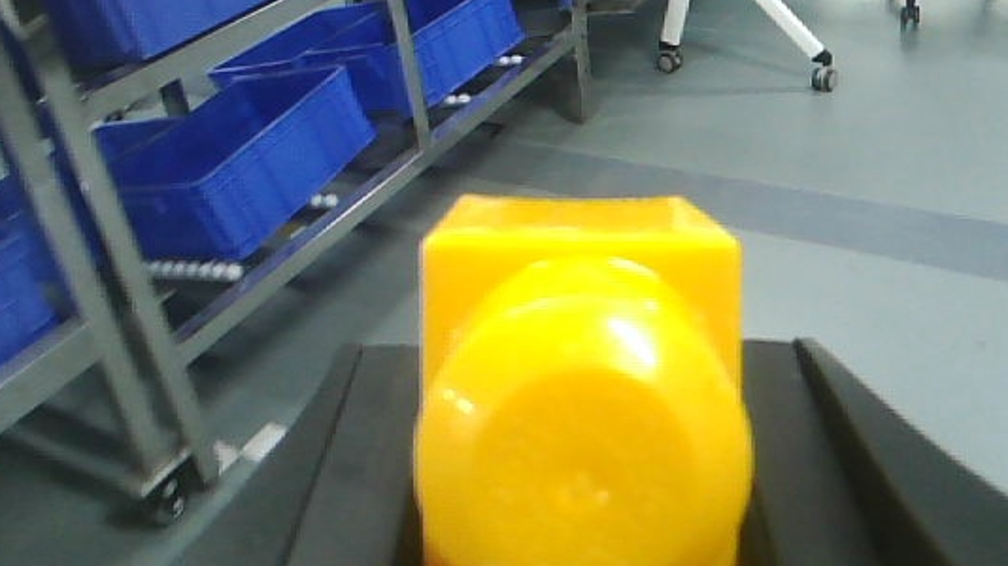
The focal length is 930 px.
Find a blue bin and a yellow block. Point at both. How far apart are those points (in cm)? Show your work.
Blue bin: pixel (210, 182), depth ≈ 151.5 cm
Yellow block: pixel (584, 466), depth ≈ 7.4 cm
Difference in the image plane ≈ 58.8 cm
Depth difference = 151.5 − 7.4 = 144.1 cm
Distance = √(difference in the image plane² + depth difference²) = √(58.8² + 144.1²) = 155.6 cm
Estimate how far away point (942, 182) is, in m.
2.03
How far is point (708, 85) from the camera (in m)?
2.56
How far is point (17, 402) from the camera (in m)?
1.17
